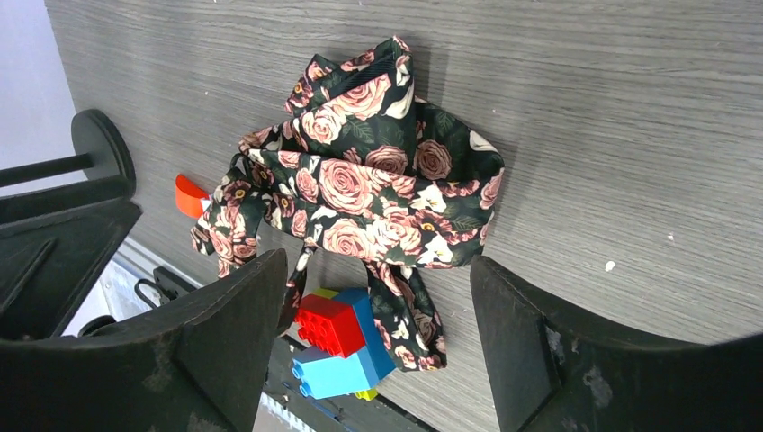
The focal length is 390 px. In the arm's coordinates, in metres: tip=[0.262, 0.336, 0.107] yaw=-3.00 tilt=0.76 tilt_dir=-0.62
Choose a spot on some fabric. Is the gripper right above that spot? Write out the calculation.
Fabric: pixel (369, 175)
Where the gripper would land: (440, 218)
Gap right in the image ≈ -0.040 m
Gap up in the image ≈ 0.015 m
Image right, in the arm's axes = (cos(yaw), sin(yaw)) = (cos(-3.00), sin(-3.00)) = (-0.990, -0.141)
Image up, in the arm's axes = (-sin(yaw), cos(yaw)) = (0.141, -0.990)
Move = gap right × image right + gap up × image up = -0.040 × (-0.990, -0.141) + 0.015 × (0.141, -0.990) = (0.042, -0.009) m
Target = tip + move = (0.262, 0.336) + (0.042, -0.009) = (0.304, 0.327) m
Length of the move = √(0.042² + (-0.009)²) = 0.043 m
Lined up (within 0.02 m)? 0.043 ≥ 0.02, so no
